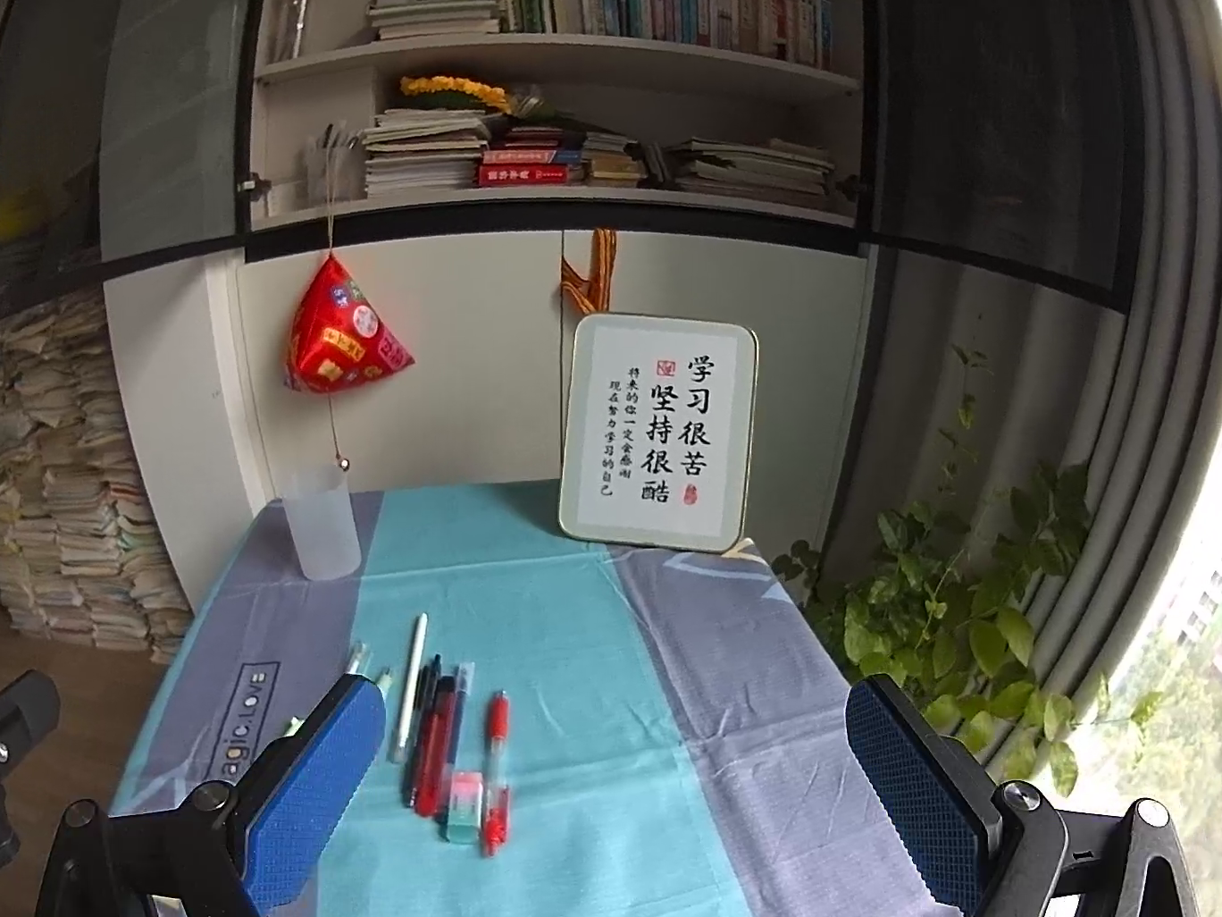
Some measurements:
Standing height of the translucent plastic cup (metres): 0.095
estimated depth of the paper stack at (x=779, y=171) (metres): 0.823
